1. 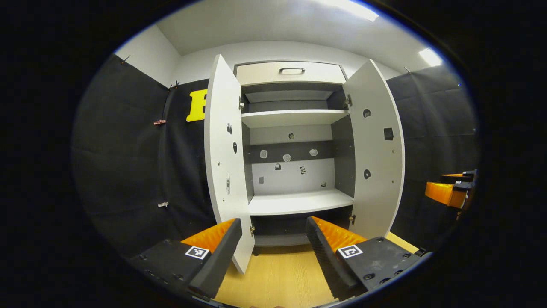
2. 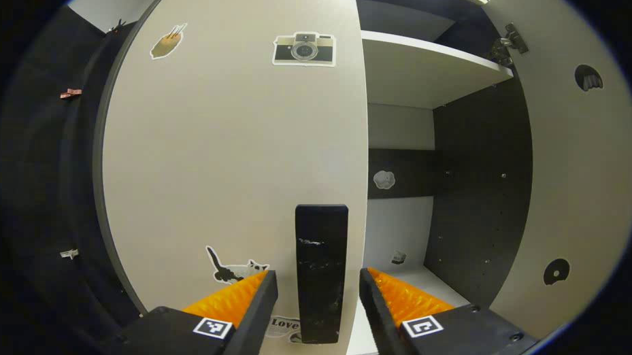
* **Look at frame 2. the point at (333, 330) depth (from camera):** 4.9 inches
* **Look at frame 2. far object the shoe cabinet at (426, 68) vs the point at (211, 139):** the shoe cabinet at (426, 68)
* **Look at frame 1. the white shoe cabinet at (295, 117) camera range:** 23.7 inches
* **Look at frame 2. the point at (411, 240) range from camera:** 18.2 inches
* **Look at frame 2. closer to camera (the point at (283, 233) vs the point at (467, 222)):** the point at (283, 233)
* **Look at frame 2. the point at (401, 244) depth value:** 18.2 inches
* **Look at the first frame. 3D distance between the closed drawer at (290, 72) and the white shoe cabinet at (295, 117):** 9.7 inches
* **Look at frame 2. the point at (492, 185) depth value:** 10.4 inches
